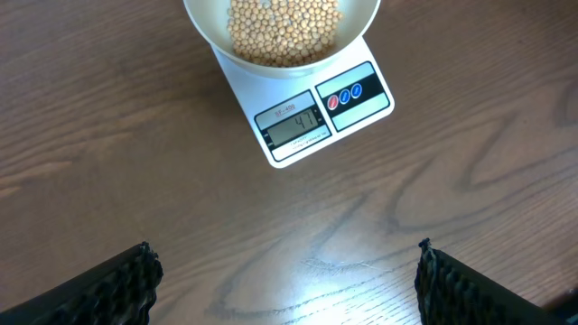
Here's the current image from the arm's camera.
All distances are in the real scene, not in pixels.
A straight line from point (457, 65) to point (454, 207) would be 0.16 metres long.
The distance from the camera to point (275, 108) is 0.31 metres.
The z-distance from the camera to point (288, 50) is 0.29 metres.
